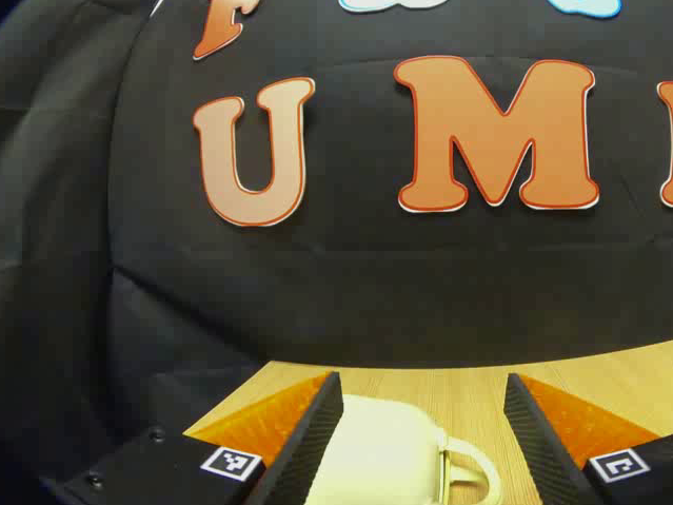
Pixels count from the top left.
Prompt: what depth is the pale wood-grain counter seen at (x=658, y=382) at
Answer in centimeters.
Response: 33.5 centimeters, roughly.

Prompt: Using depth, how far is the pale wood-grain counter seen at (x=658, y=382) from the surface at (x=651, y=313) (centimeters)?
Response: Approximately 17.5 centimeters.

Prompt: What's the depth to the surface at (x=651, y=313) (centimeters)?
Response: About 43.4 centimeters from the camera.

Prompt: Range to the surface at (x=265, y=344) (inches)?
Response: The camera is 29.7 inches from the surface at (x=265, y=344).

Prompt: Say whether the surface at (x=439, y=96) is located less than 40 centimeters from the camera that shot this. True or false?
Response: False

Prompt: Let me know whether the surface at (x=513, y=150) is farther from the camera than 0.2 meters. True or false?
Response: True

